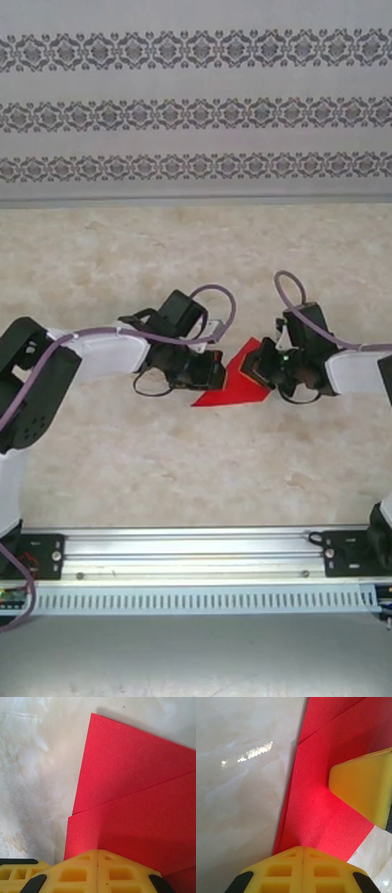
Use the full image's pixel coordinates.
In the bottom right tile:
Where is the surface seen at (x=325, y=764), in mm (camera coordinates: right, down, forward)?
(19, -18, 94)

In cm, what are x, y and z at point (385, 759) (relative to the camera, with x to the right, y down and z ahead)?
(3.5, -1.4, 6.0)

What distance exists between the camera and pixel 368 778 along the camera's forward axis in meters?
0.066

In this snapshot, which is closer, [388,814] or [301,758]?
[388,814]

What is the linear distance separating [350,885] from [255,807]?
5.1 centimetres

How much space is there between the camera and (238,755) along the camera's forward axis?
69mm

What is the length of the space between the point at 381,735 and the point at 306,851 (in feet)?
0.349

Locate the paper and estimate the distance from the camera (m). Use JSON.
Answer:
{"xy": [325, 815], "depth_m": 0.101}

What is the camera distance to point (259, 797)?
0.250ft

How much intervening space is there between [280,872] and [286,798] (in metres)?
0.035

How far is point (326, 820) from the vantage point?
0.336 feet

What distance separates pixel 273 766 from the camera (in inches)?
3.06

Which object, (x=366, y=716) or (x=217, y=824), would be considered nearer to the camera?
(x=217, y=824)

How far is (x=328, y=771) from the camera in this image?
9.6cm

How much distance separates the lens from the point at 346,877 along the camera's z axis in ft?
0.195

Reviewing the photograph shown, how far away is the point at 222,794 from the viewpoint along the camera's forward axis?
0.067 m

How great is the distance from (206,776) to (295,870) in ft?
0.168

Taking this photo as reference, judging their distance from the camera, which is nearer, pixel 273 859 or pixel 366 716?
pixel 273 859
